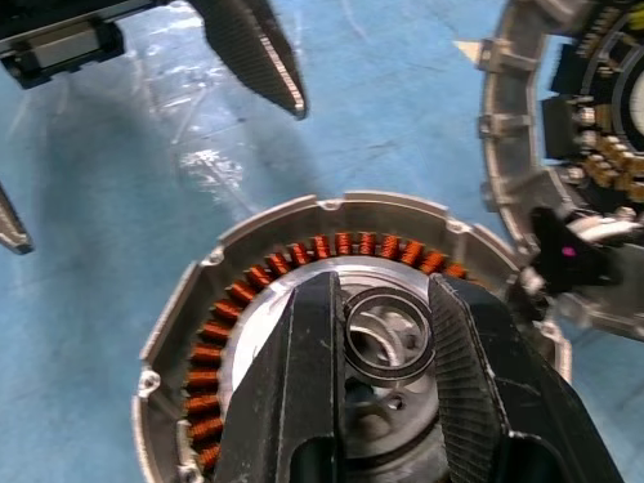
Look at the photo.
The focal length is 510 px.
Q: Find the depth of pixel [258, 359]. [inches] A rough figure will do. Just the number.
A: 3
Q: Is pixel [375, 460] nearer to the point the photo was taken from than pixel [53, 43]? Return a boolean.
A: True
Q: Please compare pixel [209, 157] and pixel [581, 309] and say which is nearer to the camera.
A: pixel [581, 309]
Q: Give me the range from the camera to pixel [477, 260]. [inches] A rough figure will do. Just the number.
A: 5
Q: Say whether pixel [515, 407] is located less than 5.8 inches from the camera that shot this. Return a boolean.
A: True
